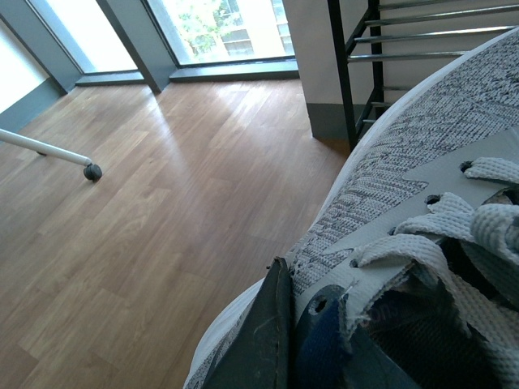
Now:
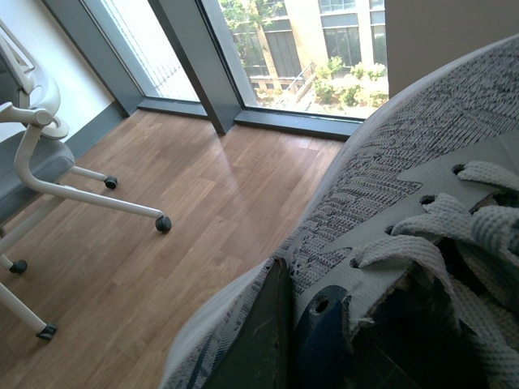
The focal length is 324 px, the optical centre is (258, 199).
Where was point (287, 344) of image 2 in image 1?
on the gripper
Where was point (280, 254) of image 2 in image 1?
on the gripper
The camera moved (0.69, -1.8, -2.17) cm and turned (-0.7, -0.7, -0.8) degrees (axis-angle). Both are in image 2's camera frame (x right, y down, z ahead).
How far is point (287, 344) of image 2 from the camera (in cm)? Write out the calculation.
In image 1: it moves with the camera, so can't triangulate
Depth by eye ≈ 6.8 cm
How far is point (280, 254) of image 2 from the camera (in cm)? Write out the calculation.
In image 1: it moves with the camera, so can't triangulate
Depth by eye ≈ 10.3 cm
